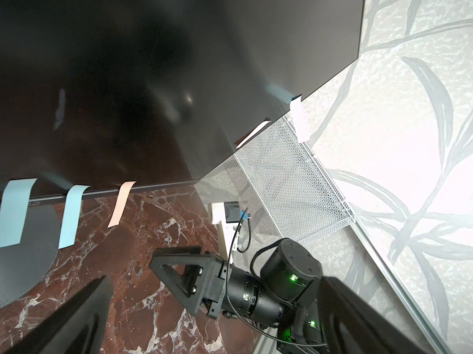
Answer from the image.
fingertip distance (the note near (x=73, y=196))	229 mm
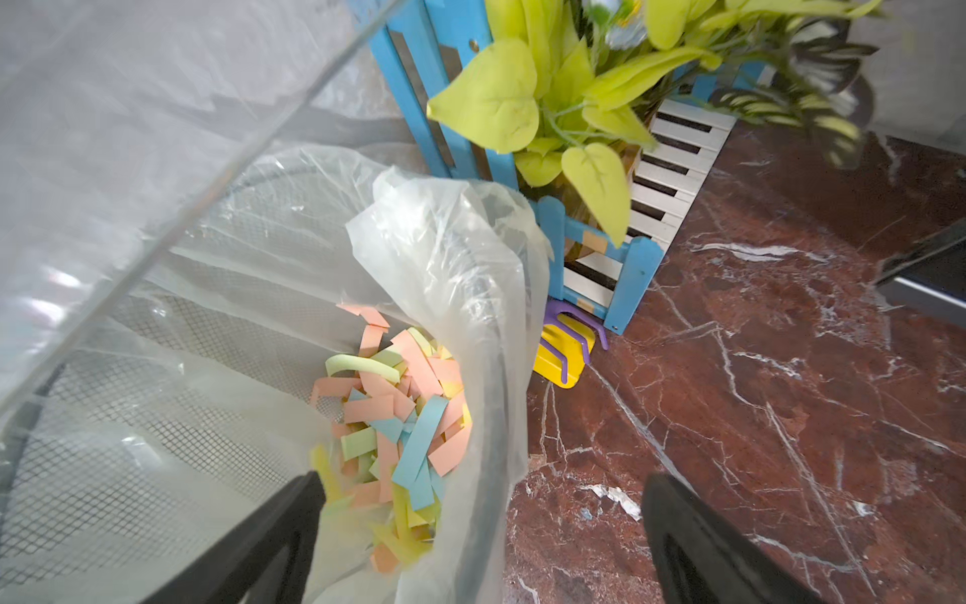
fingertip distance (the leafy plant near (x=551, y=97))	188 mm
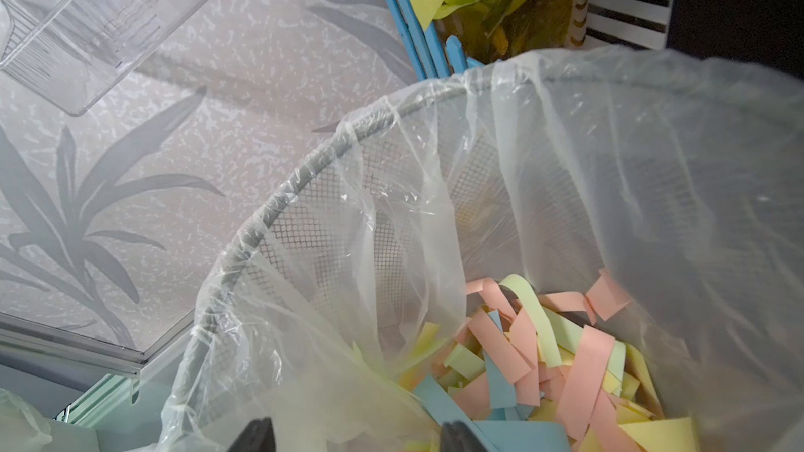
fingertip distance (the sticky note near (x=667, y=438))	232 mm
